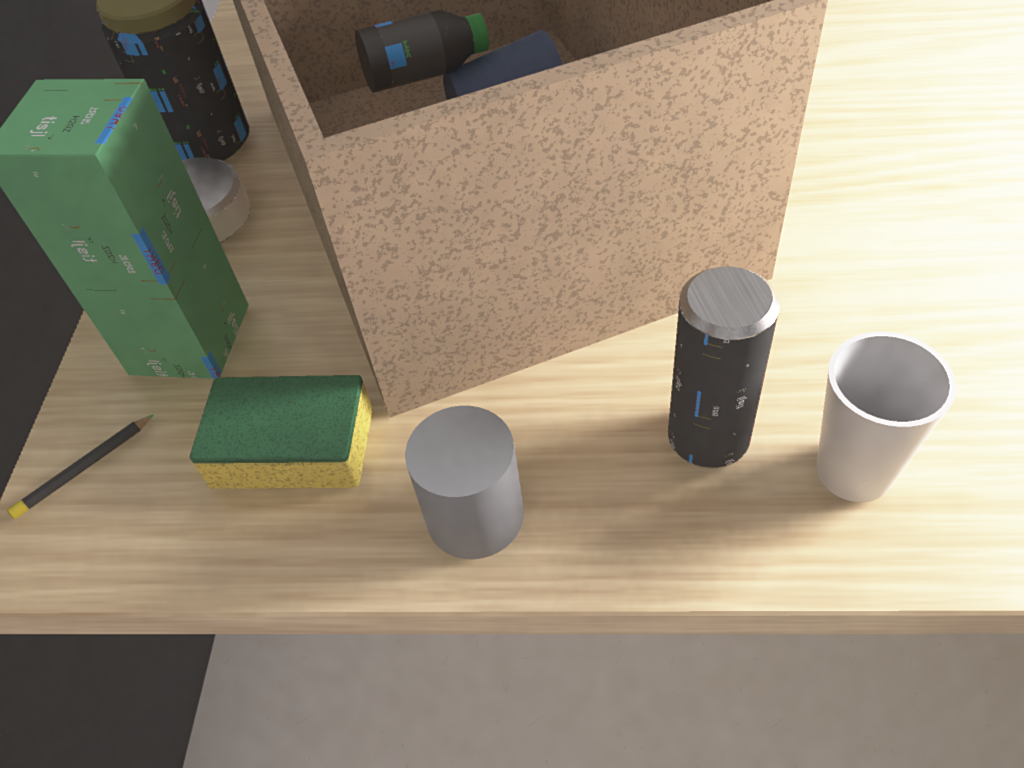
How far away from the viewer does the cylinder near x=466, y=481 sit?
around 49.7cm
depth of the sponge near x=283, y=432
around 57.4cm
At what distance from the camera does pixel x=139, y=678 appear?
around 126.9cm
Is the bottle near x=418, y=47 farther from the camera than the can near x=720, y=364, or is it the other way around?
the bottle
How far does the camera sit from pixel x=673, y=233?
around 59.2cm
Is it more than 100cm from the camera to pixel x=761, y=119?
no
distance camera pixel x=504, y=597
around 53.2cm
Depth of pixel x=363, y=552 from the viewer?
around 55.9cm
